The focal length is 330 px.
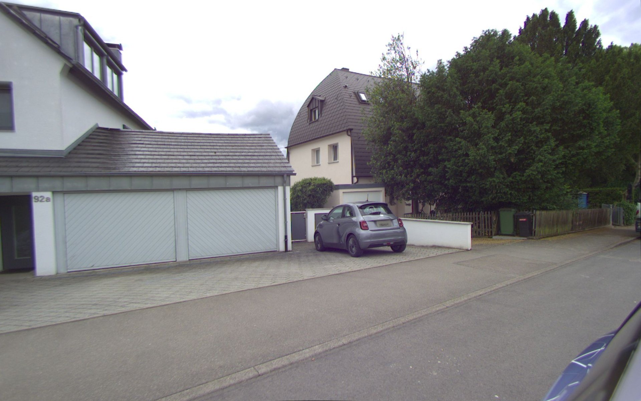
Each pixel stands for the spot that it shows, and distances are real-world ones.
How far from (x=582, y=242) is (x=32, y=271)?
1689 cm

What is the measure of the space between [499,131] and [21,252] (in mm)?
17343

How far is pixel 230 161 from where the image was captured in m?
11.1

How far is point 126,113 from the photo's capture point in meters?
15.4

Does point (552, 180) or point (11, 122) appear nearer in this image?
point (11, 122)

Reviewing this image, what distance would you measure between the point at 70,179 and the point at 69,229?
4.26ft

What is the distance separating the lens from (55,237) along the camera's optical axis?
8888mm

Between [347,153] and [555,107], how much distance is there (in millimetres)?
10777

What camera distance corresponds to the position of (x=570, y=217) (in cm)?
1425

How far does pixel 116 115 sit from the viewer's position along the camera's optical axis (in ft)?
48.2

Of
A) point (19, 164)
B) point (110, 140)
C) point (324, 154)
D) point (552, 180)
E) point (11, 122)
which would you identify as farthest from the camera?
point (324, 154)

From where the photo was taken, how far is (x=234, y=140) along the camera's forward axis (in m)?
13.2

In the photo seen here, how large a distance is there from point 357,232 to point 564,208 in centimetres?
1036

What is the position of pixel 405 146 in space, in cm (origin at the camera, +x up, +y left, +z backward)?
(221, -412, -1523)

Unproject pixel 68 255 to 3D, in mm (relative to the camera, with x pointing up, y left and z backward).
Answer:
(-1538, 6727, -9017)

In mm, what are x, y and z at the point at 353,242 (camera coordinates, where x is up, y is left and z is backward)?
(-1202, -1010, -9100)

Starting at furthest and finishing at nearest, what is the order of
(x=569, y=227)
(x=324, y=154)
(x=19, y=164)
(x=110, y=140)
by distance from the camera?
(x=324, y=154)
(x=569, y=227)
(x=110, y=140)
(x=19, y=164)

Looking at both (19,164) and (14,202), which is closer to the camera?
(19,164)

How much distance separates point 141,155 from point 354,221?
23.2 feet

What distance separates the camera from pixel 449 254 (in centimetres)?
865

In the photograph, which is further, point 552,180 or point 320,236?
point 552,180

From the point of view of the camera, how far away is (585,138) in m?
11.6

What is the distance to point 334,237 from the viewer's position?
12.1 metres
